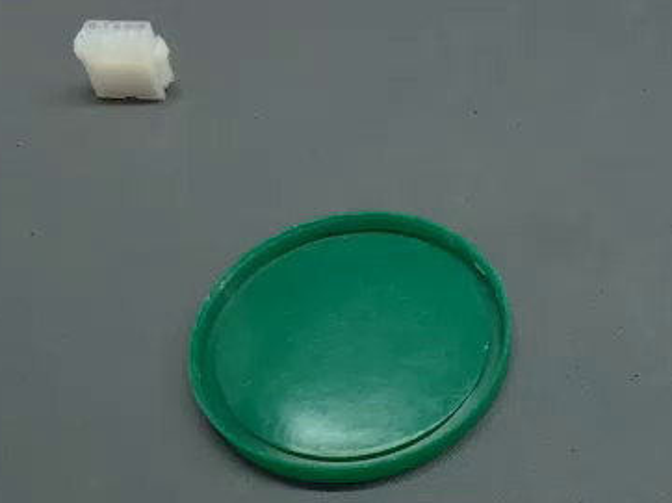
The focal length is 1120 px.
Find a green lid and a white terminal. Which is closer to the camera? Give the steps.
Green lid: pixel (349, 344), depth ≈ 30.6 cm
White terminal: pixel (123, 54), depth ≈ 37.6 cm
Depths: 30.6 < 37.6
Answer: green lid
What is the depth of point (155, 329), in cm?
32.4
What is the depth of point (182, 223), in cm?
35.0
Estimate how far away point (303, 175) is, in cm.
35.8
